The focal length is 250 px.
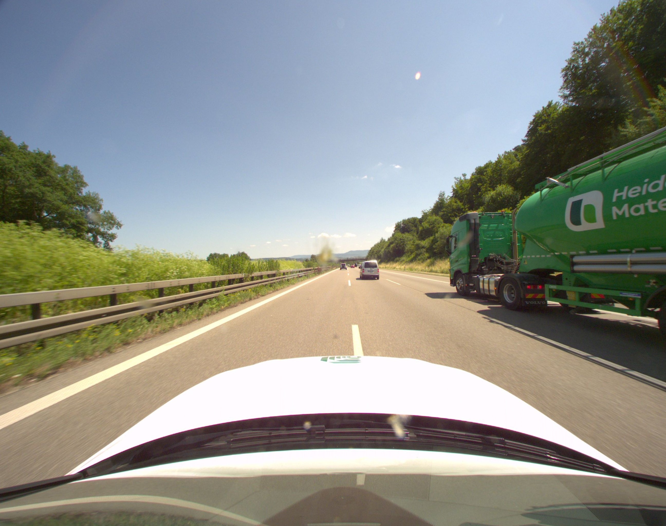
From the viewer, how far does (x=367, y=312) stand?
7835 mm

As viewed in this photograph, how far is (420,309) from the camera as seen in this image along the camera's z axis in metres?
8.25

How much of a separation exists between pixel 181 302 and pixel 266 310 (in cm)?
245

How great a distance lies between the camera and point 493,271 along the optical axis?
9.91 m

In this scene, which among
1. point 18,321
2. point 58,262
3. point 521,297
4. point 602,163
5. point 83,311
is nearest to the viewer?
point 18,321

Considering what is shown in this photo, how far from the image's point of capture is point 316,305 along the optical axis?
939 centimetres

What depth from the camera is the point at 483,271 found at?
1007cm

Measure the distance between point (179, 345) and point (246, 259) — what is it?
7.79 meters

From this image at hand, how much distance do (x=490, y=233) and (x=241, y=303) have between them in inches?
401

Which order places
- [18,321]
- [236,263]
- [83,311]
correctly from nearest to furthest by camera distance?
[18,321] → [83,311] → [236,263]

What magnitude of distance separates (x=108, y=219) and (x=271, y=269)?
62.5 m

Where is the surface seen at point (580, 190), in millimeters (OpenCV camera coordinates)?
(5567, -1609, 5725)

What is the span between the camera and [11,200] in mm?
36980

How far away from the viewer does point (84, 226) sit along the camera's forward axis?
133ft

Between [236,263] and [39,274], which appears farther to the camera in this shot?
[236,263]

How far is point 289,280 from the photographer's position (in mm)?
20849

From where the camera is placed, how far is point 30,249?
4.43 m

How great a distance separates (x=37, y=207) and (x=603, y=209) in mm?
76511

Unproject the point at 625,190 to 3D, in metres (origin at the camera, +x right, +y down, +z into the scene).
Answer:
(5.40, -1.32, 4.68)

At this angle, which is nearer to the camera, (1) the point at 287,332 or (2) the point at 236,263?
(1) the point at 287,332

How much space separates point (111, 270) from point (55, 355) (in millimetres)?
2349

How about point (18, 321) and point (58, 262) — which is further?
point (58, 262)

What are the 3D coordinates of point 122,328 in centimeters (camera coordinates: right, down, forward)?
(-418, 129, 483)
